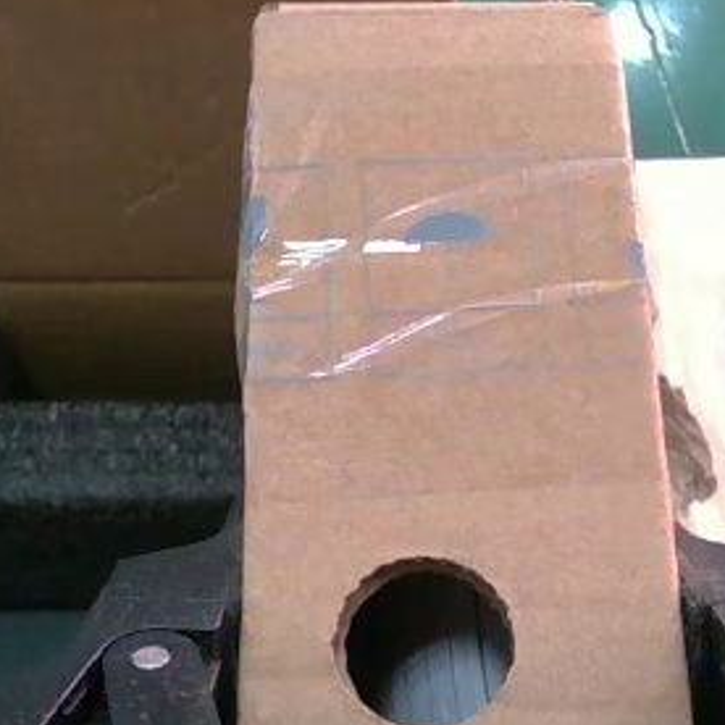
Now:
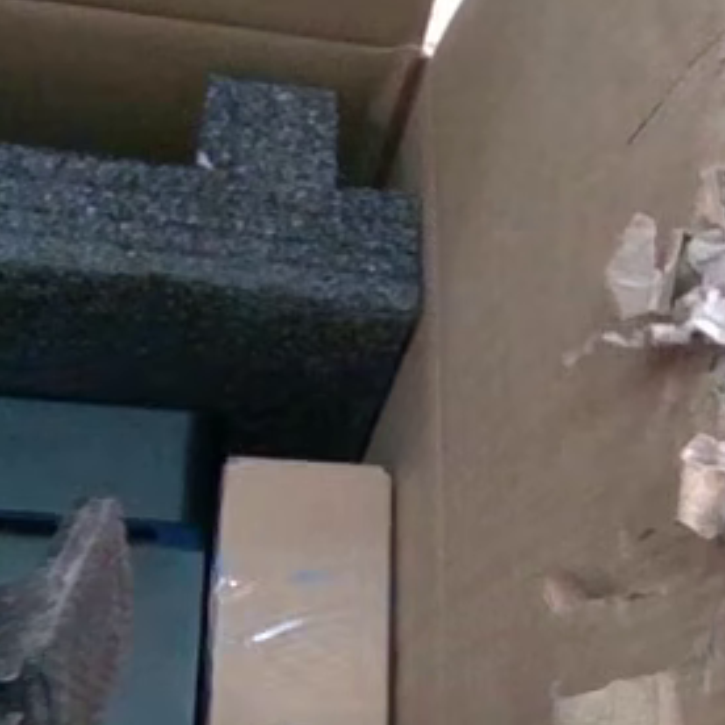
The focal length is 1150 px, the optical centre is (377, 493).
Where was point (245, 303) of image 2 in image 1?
hidden
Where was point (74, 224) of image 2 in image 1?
[161, 460]
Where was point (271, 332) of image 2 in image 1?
hidden
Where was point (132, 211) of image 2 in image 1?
[207, 444]
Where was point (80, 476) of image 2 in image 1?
hidden
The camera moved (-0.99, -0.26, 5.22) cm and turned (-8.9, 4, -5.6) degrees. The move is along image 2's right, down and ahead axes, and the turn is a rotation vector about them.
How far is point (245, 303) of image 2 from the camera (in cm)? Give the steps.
Match in image 1: hidden, so can't triangulate
Depth by eye ≈ 33.1 cm
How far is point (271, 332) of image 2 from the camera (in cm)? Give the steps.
Match in image 1: hidden, so can't triangulate
Depth by eye ≈ 34.4 cm
